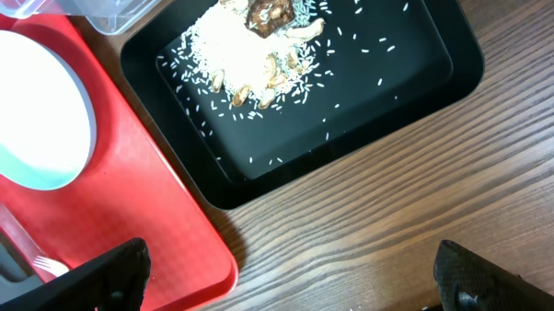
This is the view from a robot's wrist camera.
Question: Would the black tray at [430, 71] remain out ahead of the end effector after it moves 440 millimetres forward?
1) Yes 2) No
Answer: 2

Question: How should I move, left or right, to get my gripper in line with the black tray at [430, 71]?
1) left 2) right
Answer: 2

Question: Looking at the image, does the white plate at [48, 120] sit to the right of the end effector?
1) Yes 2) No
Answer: 2

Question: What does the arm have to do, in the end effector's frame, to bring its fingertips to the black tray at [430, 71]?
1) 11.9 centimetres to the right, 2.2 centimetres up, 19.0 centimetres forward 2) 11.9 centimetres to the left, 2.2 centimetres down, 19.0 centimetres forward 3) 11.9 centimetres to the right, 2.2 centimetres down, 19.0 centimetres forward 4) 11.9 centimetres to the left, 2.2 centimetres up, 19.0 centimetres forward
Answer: 1

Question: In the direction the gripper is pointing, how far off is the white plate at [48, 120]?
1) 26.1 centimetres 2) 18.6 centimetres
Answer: 1

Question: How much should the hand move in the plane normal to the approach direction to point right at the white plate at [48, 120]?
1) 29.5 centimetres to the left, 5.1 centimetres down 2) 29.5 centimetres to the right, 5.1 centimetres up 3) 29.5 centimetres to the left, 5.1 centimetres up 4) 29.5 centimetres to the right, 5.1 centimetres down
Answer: 1

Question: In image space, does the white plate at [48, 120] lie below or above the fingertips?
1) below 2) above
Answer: 2

